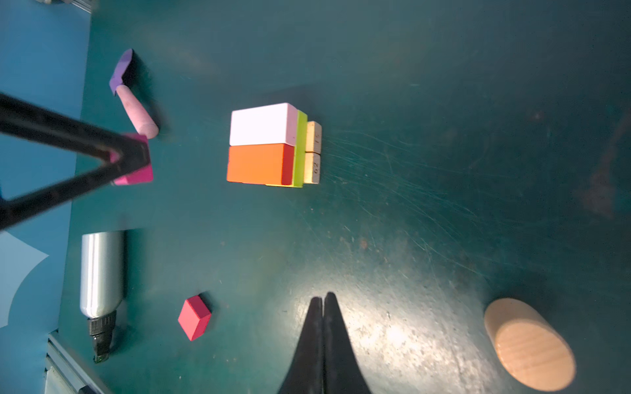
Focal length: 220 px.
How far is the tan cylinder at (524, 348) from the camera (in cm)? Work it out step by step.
Actual size ≈ 2.9 cm
Endpoints: (505, 368), (549, 324)
Size in pixels = sqrt((549 - 505)^2 + (368 - 324)^2) = 62 px
Distance from the camera = focal length * actual size / size in pixels = 220 * 2.9 / 62 = 10.3 cm
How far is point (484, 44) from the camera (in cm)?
14.9
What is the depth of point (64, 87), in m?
0.489
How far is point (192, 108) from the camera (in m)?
0.302
